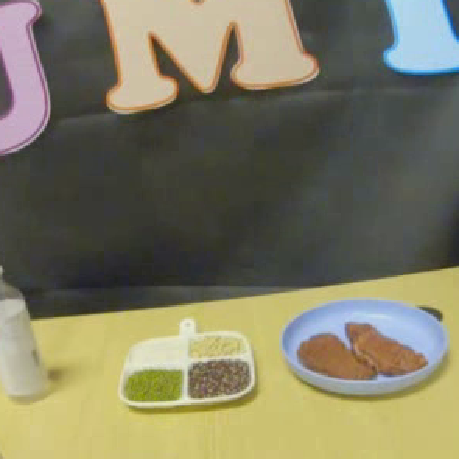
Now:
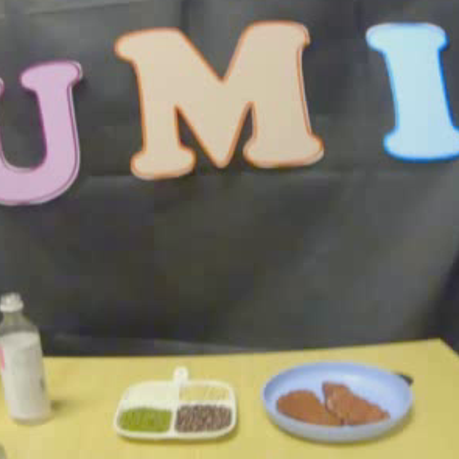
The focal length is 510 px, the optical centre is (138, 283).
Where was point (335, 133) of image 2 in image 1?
[329, 49]
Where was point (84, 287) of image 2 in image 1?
[72, 236]
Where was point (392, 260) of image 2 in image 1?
[405, 185]
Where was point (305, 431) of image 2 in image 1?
[333, 385]
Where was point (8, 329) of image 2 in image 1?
out of view
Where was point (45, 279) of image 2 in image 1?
[30, 232]
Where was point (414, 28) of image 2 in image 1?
out of view
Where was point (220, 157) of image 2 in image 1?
[205, 83]
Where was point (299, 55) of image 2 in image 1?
out of view
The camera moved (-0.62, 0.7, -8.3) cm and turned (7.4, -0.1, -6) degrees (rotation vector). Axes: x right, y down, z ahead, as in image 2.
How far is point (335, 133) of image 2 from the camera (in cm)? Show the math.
Match in image 1: (329, 49)
Lens distortion: too large to triangulate
Depth ~ 83.2 cm
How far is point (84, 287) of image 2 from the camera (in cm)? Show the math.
Match in image 1: (72, 236)
Lens distortion: too large to triangulate
Depth ~ 99.3 cm
